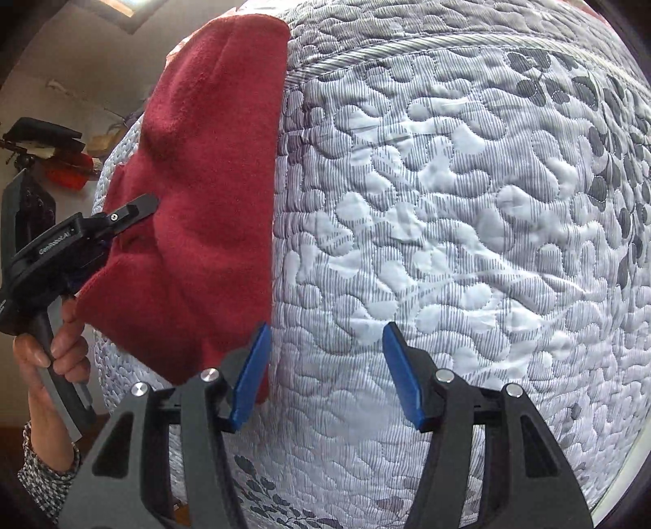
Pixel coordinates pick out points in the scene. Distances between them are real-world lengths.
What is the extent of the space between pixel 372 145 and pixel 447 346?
0.233m

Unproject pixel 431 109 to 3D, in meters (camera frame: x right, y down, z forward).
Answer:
(0.116, -0.175, 0.218)

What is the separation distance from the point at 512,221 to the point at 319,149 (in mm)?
235

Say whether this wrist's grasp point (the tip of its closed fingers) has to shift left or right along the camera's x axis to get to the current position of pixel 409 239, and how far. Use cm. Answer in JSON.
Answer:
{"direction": "right", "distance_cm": 8.4}

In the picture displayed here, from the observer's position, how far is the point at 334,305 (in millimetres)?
280

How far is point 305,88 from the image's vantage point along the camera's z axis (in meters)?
0.277

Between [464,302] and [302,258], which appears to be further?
[302,258]

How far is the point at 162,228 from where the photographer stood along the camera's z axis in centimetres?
16.1

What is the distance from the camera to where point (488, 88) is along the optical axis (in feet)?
0.580

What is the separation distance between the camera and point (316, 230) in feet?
0.959

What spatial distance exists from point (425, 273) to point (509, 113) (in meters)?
0.202

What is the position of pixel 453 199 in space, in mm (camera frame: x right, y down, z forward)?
(130, -70, 225)

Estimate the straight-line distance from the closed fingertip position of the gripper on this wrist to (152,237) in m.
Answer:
0.152

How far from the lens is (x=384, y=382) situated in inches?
10.02

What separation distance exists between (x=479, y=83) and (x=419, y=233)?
0.197 metres

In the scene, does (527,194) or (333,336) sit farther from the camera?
(333,336)

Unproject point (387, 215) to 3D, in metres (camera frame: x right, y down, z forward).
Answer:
(0.065, -0.056, 0.256)

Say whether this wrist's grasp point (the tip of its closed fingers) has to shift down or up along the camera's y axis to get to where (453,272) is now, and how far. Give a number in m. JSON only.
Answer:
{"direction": "up", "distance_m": 0.032}

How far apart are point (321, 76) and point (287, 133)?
96mm

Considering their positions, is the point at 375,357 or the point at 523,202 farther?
the point at 375,357

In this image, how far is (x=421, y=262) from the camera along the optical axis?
245 mm

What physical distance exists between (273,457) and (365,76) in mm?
562

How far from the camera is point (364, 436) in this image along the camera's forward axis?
0.256 meters

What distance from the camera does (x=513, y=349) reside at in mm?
197

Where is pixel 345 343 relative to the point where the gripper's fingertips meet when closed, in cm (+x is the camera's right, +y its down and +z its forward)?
(2.1, 4.8, 14.5)
